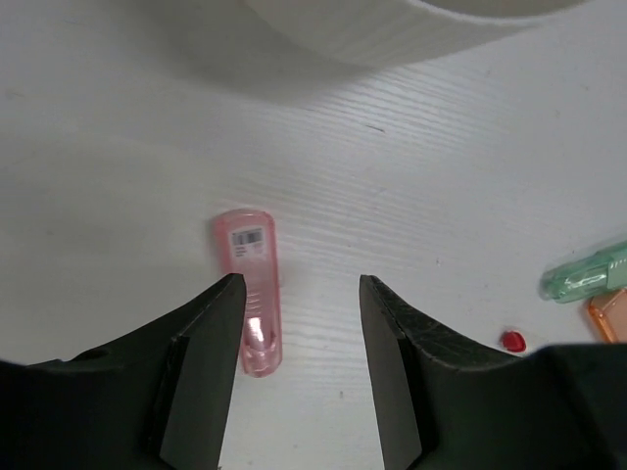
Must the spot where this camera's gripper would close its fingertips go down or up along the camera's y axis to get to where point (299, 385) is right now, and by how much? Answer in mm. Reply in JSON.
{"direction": "down", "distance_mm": 65}

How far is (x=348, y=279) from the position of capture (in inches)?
8.08

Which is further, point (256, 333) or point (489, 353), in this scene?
point (256, 333)

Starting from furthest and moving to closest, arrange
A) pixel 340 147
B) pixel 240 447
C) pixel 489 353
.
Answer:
pixel 240 447 → pixel 340 147 → pixel 489 353

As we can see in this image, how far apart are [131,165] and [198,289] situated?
6.4 centimetres

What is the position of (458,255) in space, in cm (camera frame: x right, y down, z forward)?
(8.1, 0.8, 21.9)

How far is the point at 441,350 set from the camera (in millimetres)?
75

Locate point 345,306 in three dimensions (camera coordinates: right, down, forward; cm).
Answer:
(1.6, 3.6, 20.9)

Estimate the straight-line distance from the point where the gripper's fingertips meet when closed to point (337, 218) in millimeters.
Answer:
56

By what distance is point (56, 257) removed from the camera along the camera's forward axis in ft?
0.55

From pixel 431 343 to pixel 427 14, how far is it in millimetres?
73

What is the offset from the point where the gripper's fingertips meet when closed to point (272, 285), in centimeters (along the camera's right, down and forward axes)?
(-1.6, 0.6, 4.3)

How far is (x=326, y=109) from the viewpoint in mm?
181

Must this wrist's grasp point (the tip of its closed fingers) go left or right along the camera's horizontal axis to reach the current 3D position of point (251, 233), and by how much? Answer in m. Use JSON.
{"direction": "left", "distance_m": 0.025}

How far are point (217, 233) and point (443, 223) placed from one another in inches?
4.76

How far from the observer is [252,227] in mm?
183

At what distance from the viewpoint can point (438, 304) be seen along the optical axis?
0.735 feet

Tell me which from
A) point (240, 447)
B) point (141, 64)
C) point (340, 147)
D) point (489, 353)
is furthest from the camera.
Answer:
point (240, 447)

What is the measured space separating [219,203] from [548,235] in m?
0.20

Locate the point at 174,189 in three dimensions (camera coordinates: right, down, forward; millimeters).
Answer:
(-64, -23, 172)

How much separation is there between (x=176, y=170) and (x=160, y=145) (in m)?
0.01

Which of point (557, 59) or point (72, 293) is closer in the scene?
point (72, 293)

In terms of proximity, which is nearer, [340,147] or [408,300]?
[340,147]

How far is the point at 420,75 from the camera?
7.40 inches

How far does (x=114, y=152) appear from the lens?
0.16 metres

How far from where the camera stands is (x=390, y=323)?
0.306ft
